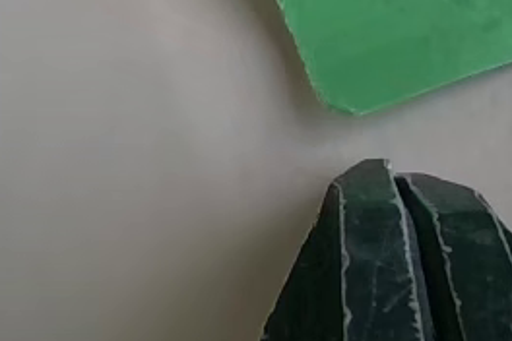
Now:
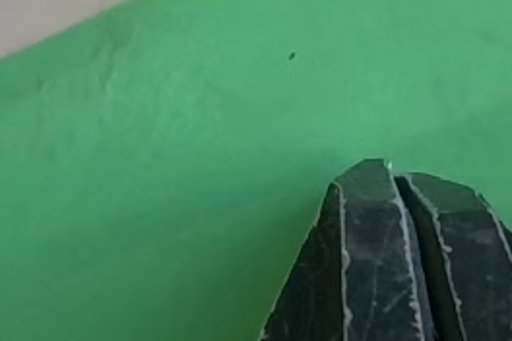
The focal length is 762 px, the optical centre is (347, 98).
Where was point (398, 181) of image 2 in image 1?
on the gripper
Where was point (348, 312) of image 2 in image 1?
on the gripper
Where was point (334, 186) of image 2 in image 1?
on the gripper
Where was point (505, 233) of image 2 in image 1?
on the gripper
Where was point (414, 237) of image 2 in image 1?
on the gripper
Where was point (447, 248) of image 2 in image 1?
on the gripper
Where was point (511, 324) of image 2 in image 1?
on the gripper
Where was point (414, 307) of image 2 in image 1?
on the gripper
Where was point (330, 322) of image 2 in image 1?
on the gripper
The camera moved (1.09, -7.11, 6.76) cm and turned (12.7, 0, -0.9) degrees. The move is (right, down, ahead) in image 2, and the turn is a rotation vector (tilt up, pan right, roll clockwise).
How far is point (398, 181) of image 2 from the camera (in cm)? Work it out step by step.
In image 1: it moves with the camera, so can't triangulate
Depth ≈ 9.3 cm
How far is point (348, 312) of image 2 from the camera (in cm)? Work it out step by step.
In image 1: it moves with the camera, so can't triangulate
Depth ≈ 6.4 cm
